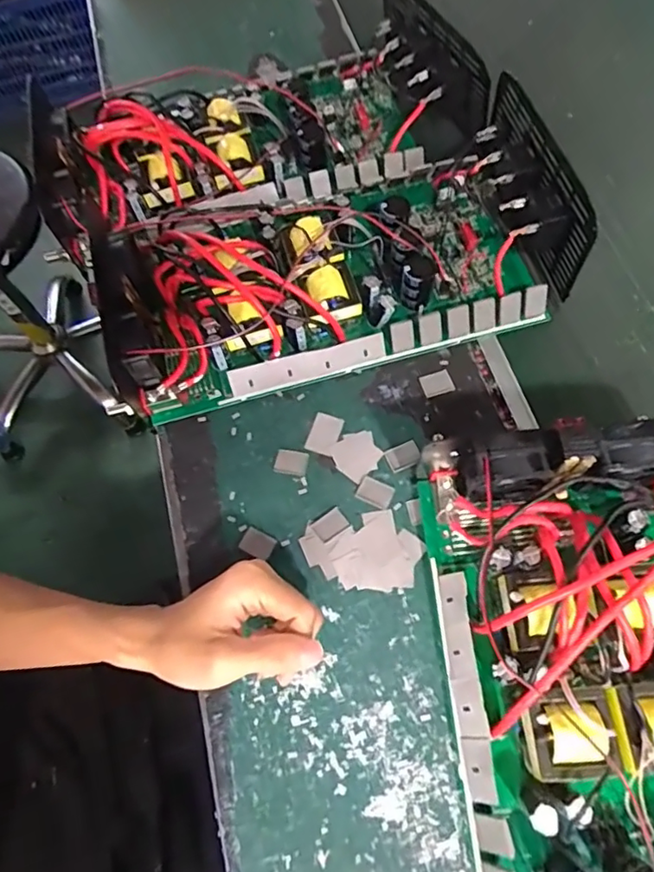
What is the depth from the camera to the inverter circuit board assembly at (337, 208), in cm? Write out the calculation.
Opposite edges: (100, 306), (578, 176)
Real size parallel to the image plane ≈ 40.8 cm
Size in pixels = sqrt((578 - 100)^2 + (306 - 176)^2) = 495 px
Focal length ≈ 560 px
Depth = focal length * real size / size in pixels = 560 * 40.8 / 495 = 46.2 cm
